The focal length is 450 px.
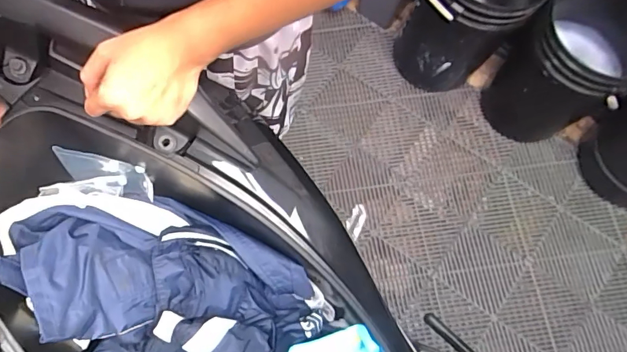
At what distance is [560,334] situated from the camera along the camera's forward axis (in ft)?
4.409

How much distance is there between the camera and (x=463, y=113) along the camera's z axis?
151.2 centimetres

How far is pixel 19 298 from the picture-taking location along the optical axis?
18.06 inches

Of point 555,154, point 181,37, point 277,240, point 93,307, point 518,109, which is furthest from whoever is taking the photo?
point 555,154

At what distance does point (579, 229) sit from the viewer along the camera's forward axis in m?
1.427

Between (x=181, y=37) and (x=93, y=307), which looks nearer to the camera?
(x=181, y=37)

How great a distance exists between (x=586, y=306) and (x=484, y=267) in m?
0.289

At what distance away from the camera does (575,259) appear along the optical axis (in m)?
1.402

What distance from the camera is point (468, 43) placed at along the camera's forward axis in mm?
1321

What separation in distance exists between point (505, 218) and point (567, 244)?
0.574 ft

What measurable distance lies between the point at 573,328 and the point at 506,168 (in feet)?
1.576

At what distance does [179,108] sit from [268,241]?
8.26 inches

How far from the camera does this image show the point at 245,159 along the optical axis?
521 mm

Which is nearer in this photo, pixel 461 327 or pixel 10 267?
pixel 10 267

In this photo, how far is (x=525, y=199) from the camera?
1465 mm

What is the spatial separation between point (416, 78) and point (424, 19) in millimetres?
216

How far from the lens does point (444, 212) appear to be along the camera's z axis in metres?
1.410

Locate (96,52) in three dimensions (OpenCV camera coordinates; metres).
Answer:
(-0.217, -0.123, 0.425)

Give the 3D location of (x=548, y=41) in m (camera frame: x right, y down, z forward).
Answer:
(0.548, -0.317, 1.184)

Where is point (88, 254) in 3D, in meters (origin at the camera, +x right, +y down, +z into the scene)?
(-0.265, 0.092, 0.488)

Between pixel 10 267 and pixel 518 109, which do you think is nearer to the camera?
pixel 10 267

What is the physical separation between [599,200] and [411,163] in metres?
0.541

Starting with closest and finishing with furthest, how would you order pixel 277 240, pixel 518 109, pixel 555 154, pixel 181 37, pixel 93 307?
pixel 181 37 → pixel 93 307 → pixel 277 240 → pixel 518 109 → pixel 555 154
